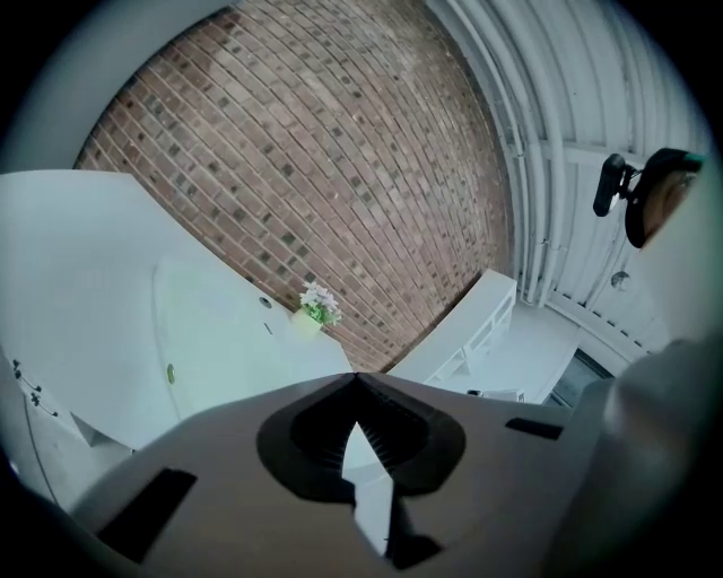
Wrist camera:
Input: How far away does the point at [512, 358] sit from the point where this was shot? A rough figure will do. Write numbers in words.
Output: One thousand five hundred fifty-three millimetres.
Input: What is the distance between the camera and the point at [429, 261]? A rough figure will do. Write numbers in words.
Output: Nine hundred ninety millimetres.
Input: What's the depth to the point at [513, 220]? A rough figure will do. Write numbers in words.
Output: One thousand two hundred seventy-two millimetres.
